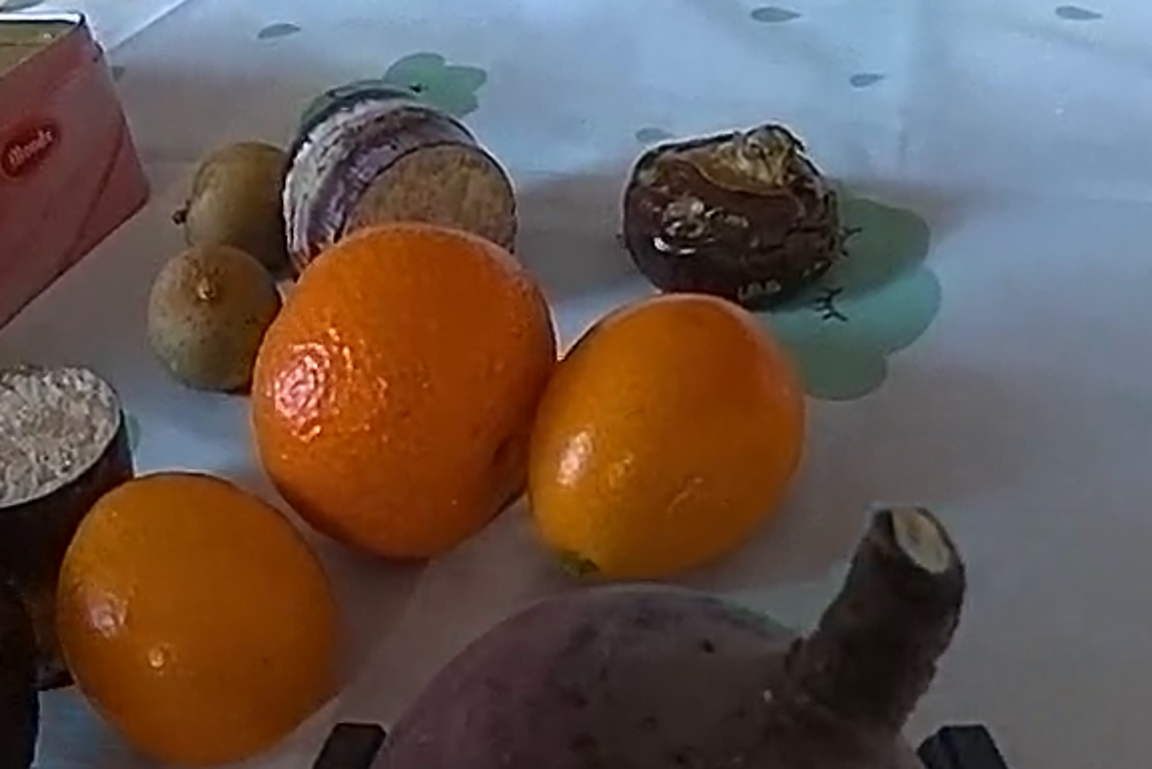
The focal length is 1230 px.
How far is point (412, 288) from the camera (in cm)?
15.9
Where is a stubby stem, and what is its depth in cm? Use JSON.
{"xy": [863, 662], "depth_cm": 8.3}
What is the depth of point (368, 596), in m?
0.17
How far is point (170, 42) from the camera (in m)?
0.35
